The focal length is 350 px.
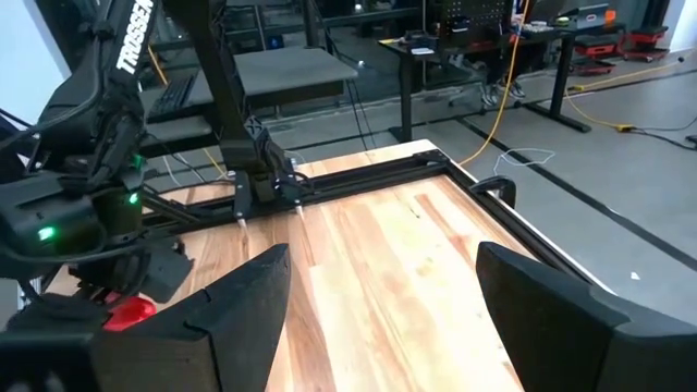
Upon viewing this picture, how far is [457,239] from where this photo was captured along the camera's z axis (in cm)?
55.8

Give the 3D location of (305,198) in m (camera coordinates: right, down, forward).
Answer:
(-0.098, 0.005, 0.685)

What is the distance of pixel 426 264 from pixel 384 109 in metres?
3.35

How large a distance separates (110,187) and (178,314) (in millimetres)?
304

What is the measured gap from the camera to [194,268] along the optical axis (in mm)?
556

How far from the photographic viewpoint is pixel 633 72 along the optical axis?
4.00 meters

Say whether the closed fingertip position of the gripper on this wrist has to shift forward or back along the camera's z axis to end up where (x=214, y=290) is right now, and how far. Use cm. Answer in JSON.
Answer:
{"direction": "back", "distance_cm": 3.6}

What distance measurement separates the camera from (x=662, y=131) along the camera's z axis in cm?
273.7

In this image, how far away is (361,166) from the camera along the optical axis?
79.4cm

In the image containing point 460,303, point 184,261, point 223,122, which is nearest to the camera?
point 184,261

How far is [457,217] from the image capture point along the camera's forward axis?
608 mm

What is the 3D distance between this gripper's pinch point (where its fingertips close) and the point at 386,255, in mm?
440

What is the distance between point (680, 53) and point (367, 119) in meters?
4.24

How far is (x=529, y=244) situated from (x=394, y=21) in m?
3.52

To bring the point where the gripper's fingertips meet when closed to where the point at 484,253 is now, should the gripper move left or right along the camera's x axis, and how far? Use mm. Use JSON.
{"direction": "right", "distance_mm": 26}

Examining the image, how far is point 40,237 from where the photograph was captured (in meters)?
0.26

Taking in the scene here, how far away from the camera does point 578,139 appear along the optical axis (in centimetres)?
275.2

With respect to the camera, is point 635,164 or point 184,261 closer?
point 184,261

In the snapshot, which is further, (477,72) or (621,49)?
(621,49)

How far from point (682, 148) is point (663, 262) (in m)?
1.43

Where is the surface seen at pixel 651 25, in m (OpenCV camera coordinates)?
(3.796, -2.189, 4.482)

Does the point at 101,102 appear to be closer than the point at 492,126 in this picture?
Yes

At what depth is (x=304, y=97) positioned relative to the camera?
988 millimetres

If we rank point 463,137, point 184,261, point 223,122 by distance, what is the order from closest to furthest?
point 184,261
point 223,122
point 463,137

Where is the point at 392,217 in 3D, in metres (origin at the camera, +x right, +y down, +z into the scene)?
(0.065, 0.038, 0.626)

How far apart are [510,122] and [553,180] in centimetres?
105.2

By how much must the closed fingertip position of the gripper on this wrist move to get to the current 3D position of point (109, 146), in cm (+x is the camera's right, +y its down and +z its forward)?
(-22.8, -6.2, 19.9)
